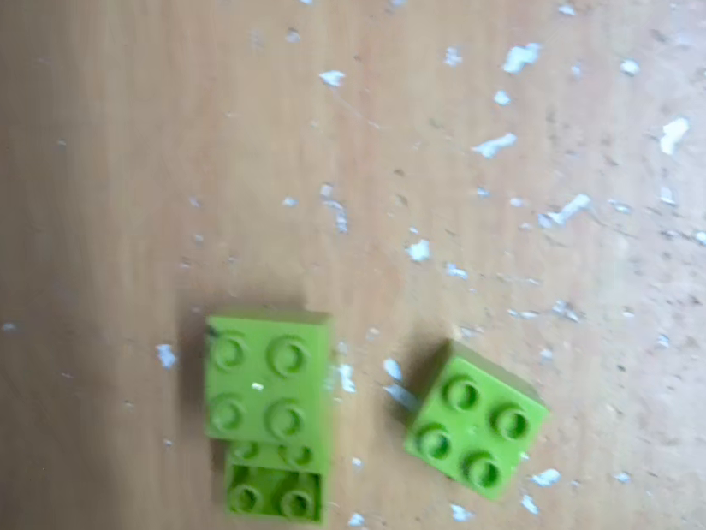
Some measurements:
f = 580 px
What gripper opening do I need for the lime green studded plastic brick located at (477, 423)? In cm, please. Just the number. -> 3.2
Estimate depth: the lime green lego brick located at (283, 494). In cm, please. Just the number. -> 17.4
